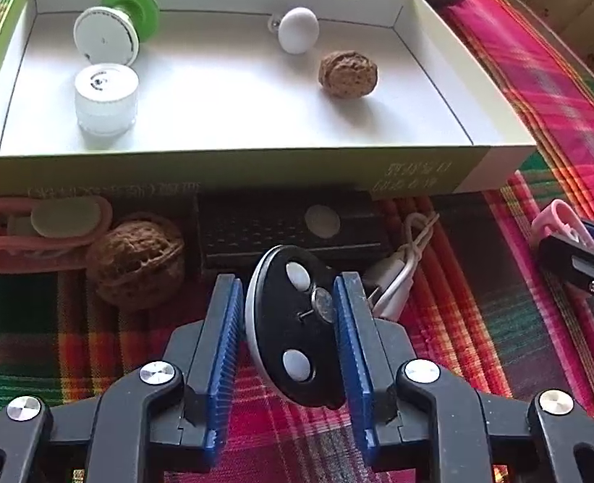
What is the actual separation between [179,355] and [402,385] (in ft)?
0.146

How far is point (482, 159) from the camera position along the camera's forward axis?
18.2 cm

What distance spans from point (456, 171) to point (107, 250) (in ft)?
0.467

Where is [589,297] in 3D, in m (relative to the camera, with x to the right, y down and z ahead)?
(0.152, 0.035, 0.197)

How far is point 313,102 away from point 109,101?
0.100 meters

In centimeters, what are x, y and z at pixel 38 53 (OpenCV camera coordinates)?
(-12.8, -8.8, 17.8)

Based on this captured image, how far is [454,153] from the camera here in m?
0.170

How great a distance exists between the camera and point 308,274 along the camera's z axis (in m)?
0.124

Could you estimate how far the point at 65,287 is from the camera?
133mm

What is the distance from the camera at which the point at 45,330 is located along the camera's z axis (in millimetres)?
124

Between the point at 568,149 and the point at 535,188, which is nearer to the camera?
the point at 535,188

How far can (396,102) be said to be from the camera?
0.754 feet

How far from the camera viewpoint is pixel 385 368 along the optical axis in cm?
8.3

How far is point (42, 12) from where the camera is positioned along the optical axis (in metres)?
0.193

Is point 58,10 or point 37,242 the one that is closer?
point 37,242

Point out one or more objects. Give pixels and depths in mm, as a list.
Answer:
- black disc (293, 329): 110 mm
- box (213, 166): 136 mm
- walnut (348, 74): 200 mm

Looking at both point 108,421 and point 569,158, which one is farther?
point 569,158

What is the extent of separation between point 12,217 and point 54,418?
0.258ft
